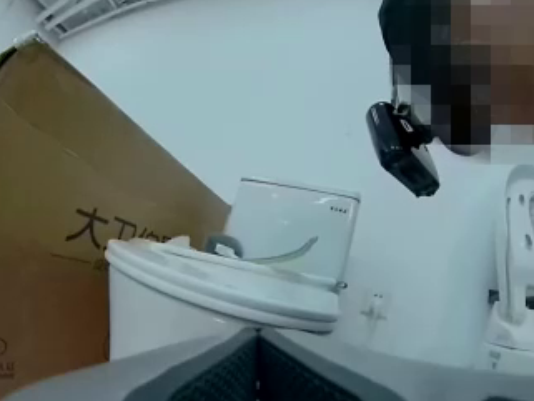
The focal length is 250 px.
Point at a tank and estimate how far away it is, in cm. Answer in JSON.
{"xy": [275, 218], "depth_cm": 67.9}
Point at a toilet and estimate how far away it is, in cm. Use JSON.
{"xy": [172, 293], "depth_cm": 21.0}
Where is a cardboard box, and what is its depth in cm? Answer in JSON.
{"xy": [35, 172], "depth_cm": 31.3}
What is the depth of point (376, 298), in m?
0.71
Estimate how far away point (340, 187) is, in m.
0.88
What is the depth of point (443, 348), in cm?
60.4
